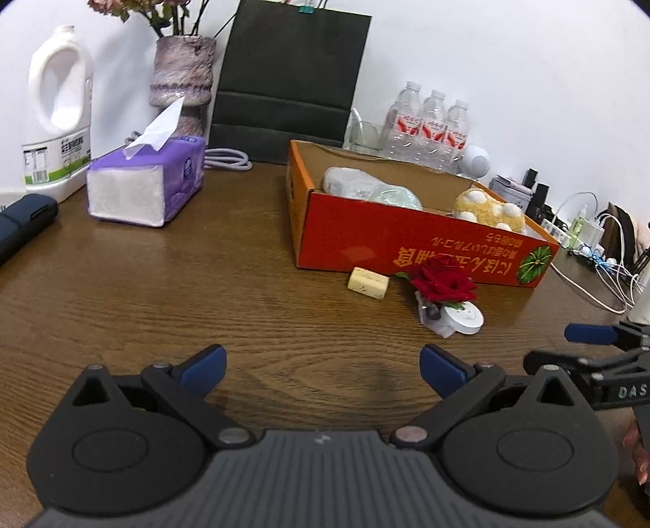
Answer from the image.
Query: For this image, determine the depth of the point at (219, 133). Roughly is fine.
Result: 49 centimetres
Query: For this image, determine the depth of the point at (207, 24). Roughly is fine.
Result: 44 centimetres
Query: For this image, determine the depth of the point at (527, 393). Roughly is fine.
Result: 7 centimetres
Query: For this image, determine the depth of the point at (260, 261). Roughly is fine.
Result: 26 centimetres
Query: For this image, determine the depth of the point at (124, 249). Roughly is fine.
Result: 23 centimetres
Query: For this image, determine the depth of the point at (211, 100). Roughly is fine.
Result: 51 centimetres
